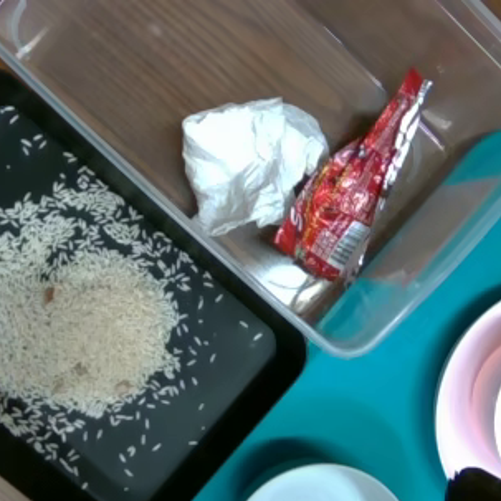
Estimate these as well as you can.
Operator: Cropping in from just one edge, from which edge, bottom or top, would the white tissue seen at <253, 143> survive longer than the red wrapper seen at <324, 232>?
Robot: bottom
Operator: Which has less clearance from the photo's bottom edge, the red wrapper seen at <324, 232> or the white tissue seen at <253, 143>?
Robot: the red wrapper
